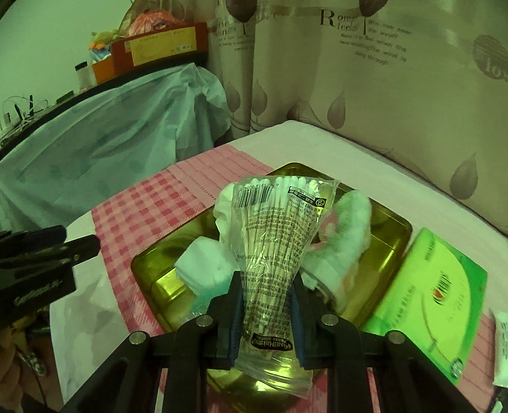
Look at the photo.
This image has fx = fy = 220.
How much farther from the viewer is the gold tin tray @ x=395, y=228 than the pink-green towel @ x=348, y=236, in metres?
Around 0.034 m.
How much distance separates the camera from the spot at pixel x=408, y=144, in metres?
Around 0.323 m.
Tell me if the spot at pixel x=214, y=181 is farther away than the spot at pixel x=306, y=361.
Yes.
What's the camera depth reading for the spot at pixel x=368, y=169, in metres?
Around 0.360 m.
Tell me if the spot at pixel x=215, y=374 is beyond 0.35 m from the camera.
No.
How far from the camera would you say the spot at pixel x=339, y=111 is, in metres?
Around 0.420 m.
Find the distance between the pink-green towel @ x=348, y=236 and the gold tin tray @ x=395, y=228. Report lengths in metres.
Around 0.082 m.
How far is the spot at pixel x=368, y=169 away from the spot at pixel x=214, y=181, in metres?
Around 0.266 m.
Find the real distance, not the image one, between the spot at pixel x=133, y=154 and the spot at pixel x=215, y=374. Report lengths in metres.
Around 0.749 m.
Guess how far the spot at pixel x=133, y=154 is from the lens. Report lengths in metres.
Around 0.699 m.
